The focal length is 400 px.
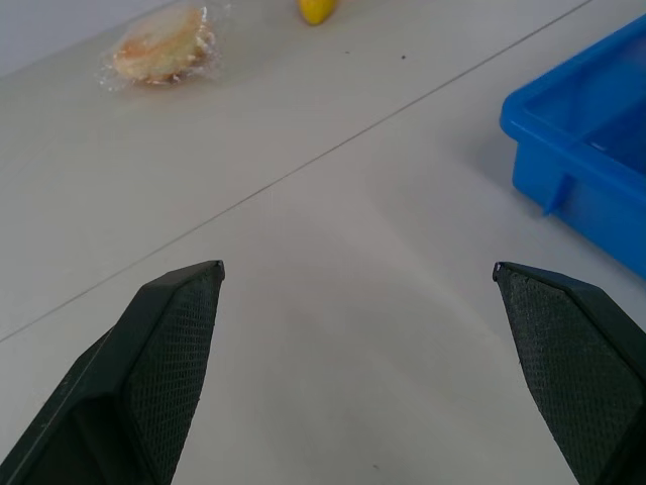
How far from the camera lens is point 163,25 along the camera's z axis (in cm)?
41.5

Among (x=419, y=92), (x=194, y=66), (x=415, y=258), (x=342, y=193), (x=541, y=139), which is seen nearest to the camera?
(x=541, y=139)

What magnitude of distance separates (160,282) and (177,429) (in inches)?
1.08

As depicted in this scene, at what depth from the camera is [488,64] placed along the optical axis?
30.3 cm

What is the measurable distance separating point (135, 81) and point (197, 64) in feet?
0.29

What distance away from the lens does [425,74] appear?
310mm

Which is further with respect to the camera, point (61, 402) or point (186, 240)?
point (186, 240)

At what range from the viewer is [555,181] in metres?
0.20

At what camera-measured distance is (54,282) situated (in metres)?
0.27

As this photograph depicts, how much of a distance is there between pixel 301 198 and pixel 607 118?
194 mm

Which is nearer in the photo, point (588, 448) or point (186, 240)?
point (588, 448)

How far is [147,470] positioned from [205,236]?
0.21m

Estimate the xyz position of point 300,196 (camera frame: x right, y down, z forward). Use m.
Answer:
(-0.014, -0.032, 0.263)

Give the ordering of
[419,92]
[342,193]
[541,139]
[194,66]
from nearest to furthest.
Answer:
[541,139] < [342,193] < [419,92] < [194,66]

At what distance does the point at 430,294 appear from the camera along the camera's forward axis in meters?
0.20

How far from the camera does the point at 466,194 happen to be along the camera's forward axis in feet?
0.77

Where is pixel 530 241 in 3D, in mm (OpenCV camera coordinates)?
(111, -2, 211)

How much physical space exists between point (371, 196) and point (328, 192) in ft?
0.10

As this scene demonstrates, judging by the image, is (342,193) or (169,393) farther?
(342,193)

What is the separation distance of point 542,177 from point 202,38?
0.998 feet

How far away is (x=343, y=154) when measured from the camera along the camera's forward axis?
0.911ft

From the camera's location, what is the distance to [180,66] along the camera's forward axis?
34.6cm

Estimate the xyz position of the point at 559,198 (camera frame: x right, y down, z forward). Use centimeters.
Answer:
(12.3, -2.4, 20.4)
